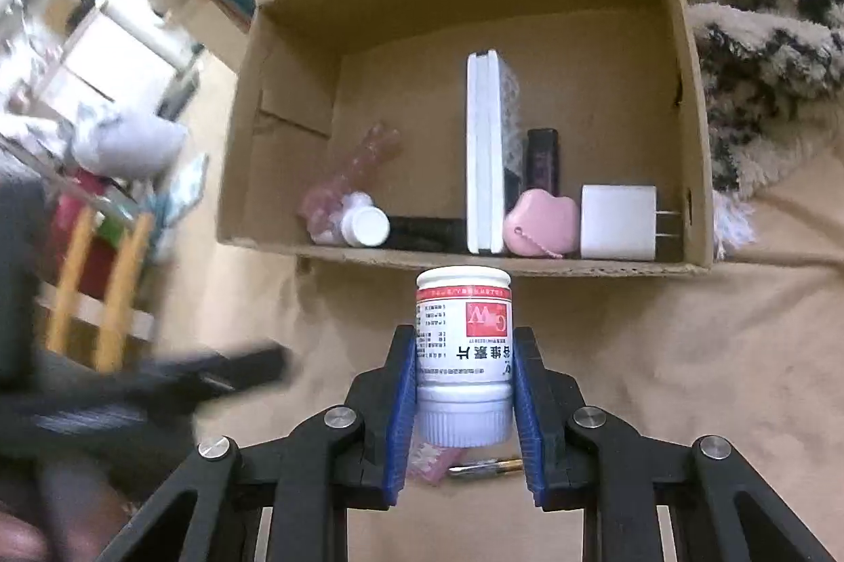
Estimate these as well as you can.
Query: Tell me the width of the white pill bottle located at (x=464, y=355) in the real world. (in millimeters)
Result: Approximately 25 mm.
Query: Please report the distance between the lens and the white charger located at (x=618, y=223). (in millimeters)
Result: Approximately 216 mm.
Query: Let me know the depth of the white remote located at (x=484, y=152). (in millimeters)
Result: Approximately 233 mm.
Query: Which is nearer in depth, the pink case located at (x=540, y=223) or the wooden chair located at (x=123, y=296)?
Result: The pink case.
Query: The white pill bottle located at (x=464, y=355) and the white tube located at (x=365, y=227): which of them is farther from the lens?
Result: The white tube.
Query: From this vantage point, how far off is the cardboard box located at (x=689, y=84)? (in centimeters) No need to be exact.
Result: Approximately 15 cm.
